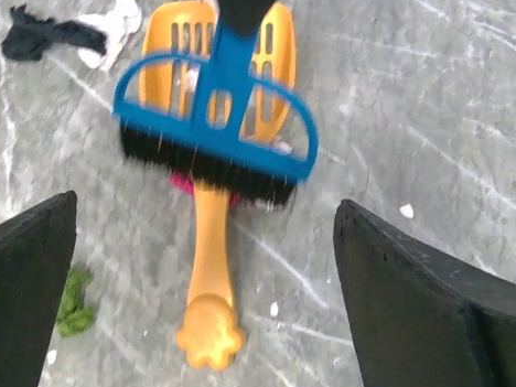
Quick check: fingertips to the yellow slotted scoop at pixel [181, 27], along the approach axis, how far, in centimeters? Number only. 20.4
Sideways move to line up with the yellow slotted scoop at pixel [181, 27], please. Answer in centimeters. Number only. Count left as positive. 2.6
